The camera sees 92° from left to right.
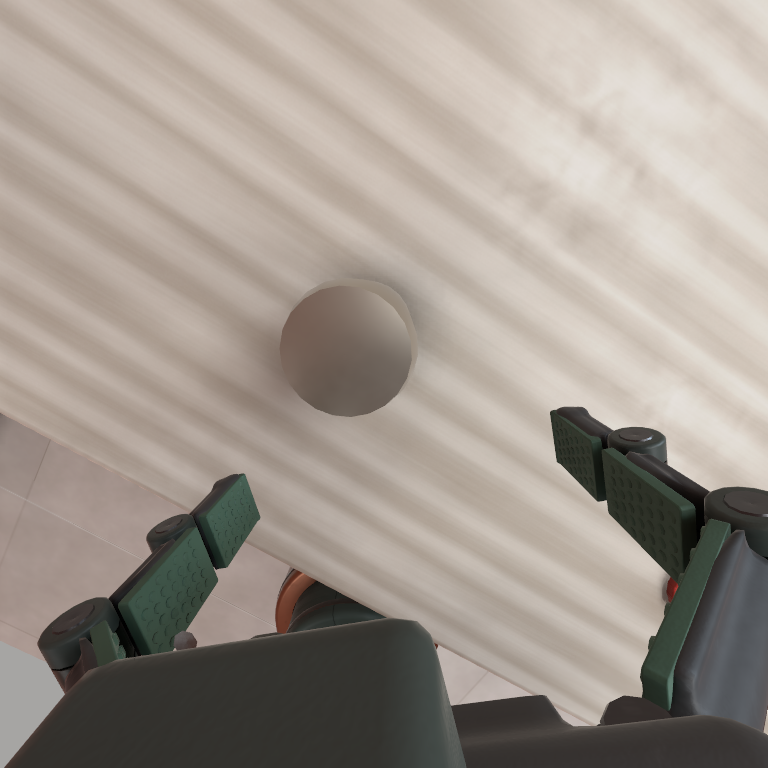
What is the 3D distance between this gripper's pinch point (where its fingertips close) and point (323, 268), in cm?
21.4

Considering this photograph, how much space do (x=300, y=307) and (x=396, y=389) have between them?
0.064 m

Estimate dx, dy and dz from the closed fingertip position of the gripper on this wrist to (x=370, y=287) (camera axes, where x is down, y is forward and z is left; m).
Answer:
(-0.086, 0.020, 0.013)

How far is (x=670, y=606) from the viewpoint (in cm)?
6.5

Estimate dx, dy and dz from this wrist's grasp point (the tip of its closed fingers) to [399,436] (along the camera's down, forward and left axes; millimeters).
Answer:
(13, 190, -9)

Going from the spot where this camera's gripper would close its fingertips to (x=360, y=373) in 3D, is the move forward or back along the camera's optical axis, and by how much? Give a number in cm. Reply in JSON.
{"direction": "forward", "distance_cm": 2.2}

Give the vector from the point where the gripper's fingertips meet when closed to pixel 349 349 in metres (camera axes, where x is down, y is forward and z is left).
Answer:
(-0.055, 0.018, 0.023)

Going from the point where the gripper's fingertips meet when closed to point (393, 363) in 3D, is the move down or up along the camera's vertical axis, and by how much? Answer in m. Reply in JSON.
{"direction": "up", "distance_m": 0.048}

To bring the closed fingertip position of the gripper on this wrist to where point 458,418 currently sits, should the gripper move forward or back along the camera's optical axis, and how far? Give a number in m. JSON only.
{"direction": "forward", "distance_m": 0.183}

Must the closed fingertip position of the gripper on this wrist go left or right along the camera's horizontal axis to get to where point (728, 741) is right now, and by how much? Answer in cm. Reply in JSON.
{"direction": "right", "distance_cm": 2.6}

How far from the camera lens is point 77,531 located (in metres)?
1.351

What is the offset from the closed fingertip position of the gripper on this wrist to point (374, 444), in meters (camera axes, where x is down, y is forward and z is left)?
(0.021, 0.193, 0.015)

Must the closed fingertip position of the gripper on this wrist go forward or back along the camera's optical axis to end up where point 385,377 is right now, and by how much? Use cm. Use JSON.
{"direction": "forward", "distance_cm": 2.3}

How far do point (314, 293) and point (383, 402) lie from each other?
65 mm

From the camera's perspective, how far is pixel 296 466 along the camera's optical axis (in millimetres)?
370

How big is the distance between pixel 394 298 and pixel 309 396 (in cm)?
6.8

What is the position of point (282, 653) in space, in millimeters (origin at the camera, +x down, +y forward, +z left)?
(21, 29, 8)

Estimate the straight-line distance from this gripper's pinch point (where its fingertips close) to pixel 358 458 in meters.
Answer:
0.203

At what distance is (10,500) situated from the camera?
1.328m

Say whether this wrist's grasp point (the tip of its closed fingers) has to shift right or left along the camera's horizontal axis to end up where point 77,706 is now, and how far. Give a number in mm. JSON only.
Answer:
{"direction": "left", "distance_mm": 29}
